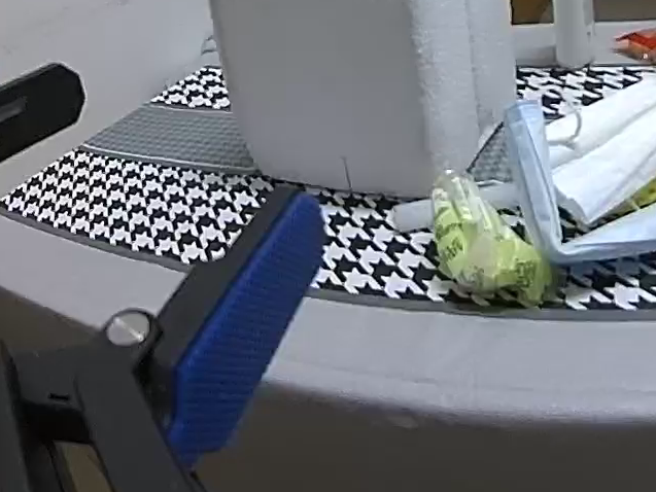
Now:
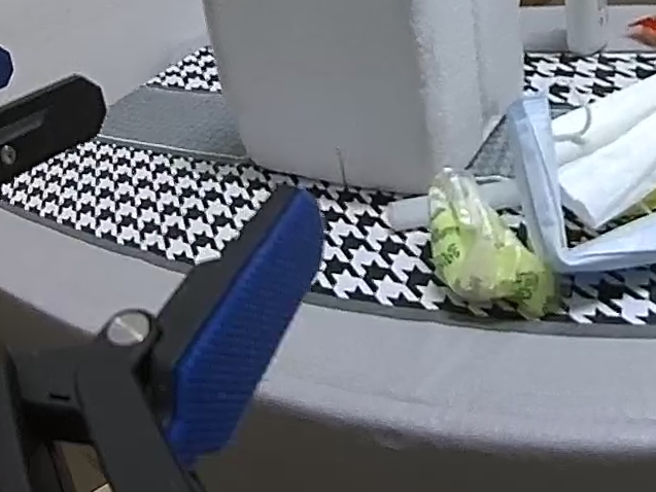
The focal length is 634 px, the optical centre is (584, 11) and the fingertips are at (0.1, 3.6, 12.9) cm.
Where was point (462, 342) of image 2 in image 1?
[467, 328]
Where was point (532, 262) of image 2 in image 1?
[530, 253]
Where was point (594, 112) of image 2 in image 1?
[584, 118]
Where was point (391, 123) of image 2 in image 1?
[393, 130]
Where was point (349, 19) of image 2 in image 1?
[351, 34]
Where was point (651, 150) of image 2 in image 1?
[638, 151]
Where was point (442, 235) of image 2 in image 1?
[445, 231]
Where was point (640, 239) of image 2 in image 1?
[629, 231]
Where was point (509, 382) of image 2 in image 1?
[512, 362]
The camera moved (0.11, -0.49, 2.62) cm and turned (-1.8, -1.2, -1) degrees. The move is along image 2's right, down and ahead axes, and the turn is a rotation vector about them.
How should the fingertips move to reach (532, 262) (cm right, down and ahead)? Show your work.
In image 1: (530, 253)
Lens distortion: noticeable, but triangulation still works here
Corrected for the turn = (530, 253) rotated by (1.8, 1.2, 1) degrees = (540, 229)
Disparity in y = 229 − 262 = -33 px
Pixels from centre = 229 − 11 = 218 px
Depth = (focal length × move down − pixels from centre × move ahead) ÷ disparity = (634 × (-0.49) − 218 × 2.62) ÷ (-33) = (-310.66 − 571.16) ÷ (-33) = -881.82 ÷ (-33) = 26.7 cm
Right of the camera ≈ -2.3 cm
Down from the camera ≈ 11.2 cm
From the fingertips = (right, down, depth) − fingertips = (-2.3, 11.2, 26.7) − (0.1, 3.6, 12.9) = (-2.4, 7.6, 13.8) cm
Between the fingers? no
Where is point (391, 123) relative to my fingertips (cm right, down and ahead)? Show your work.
In image 1: (393, 130)
Lens distortion: small
Corrected for the turn = (393, 130) rotated by (1.8, 1.2, 1) degrees = (407, 106)
Disparity in y = 106 − 123 = -17 px
Pixels from centre = 106 − 11 = 95 px
Depth = (focal length × move down − pixels from centre × move ahead) ÷ disparity = (634 × (-0.49) − 95 × 2.62) ÷ (-17) = (-310.66 − 248.9) ÷ (-17) = -559.56 ÷ (-17) = 32.9 cm
Right of the camera ≈ -10.5 cm
Down from the camera ≈ 6.1 cm
From the fingertips = (right, down, depth) − fingertips = (-10.5, 6.1, 32.9) − (0.1, 3.6, 12.9) = (-10.6, 2.5, 20.0) cm
Between the fingers? no
